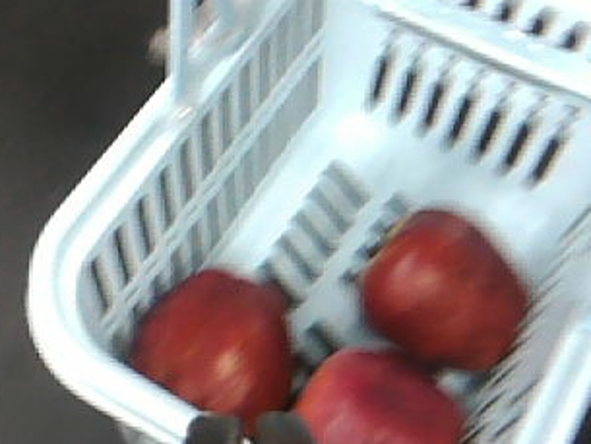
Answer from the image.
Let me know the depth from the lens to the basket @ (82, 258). 14.0 inches
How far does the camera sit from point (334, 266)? 20.5 inches
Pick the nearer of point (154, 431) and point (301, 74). point (154, 431)
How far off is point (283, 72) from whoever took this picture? 18.8 inches
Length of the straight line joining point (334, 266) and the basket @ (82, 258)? 7.6 inches
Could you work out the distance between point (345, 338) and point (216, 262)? 3.1 inches
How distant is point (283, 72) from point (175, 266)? 4.4 inches
